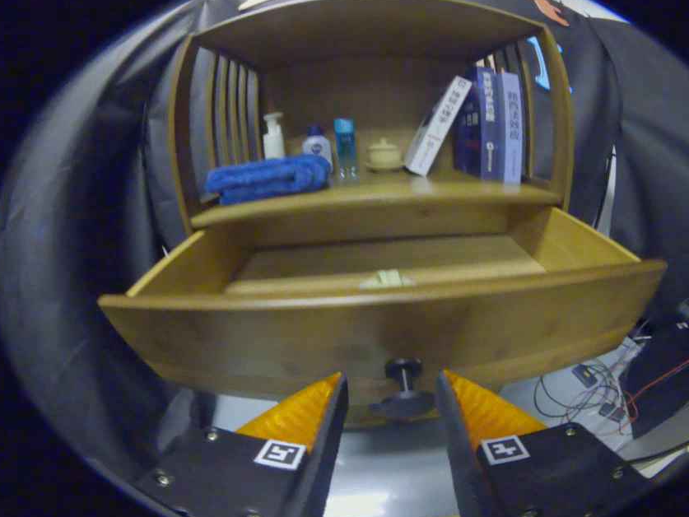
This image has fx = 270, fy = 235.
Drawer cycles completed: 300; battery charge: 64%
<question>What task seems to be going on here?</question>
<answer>The robot seems to be opening or closing a wooden drawer.</answer>
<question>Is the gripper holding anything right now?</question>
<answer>No, the gripper doesn't appear to be holding anything.</answer>
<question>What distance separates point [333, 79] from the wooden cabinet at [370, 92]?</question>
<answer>100 mm.</answer>
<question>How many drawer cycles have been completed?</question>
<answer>300 drawer cycles have been completed.</answer>
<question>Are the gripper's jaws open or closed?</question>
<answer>The gripper's jaws are open.</answer>
